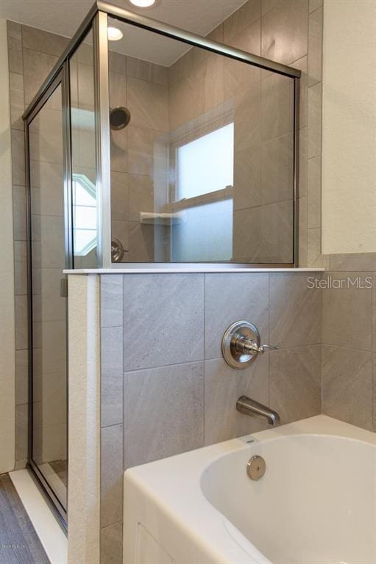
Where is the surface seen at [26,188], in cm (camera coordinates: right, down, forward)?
(-86, -50, 219)

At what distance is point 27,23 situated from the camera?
7.12 ft

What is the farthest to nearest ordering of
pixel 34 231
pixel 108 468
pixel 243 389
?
pixel 34 231 → pixel 243 389 → pixel 108 468

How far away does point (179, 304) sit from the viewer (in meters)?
1.30

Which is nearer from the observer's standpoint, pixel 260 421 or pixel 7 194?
pixel 260 421

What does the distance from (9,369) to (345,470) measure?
66.2 inches

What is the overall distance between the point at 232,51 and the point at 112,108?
0.59 metres

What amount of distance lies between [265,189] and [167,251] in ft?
1.72

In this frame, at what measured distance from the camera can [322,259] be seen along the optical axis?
1.65 meters

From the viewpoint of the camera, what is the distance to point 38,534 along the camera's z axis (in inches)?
66.1

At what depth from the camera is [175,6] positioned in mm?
2025

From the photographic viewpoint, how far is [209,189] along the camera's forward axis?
163 centimetres

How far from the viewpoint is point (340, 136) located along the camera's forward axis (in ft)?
5.16

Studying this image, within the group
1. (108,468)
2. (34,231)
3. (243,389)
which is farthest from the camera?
(34,231)

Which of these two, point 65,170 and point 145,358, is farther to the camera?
point 65,170

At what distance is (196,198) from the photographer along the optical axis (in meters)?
1.62

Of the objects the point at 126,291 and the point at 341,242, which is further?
the point at 341,242

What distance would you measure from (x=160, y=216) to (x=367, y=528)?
1267mm

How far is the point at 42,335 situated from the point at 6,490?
0.78m

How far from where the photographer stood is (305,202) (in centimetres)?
168

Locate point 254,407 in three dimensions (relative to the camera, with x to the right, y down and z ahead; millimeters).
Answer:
(227, 427, 1383)

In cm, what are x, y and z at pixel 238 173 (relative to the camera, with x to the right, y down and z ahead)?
(21, -44, 167)

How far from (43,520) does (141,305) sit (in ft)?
3.91
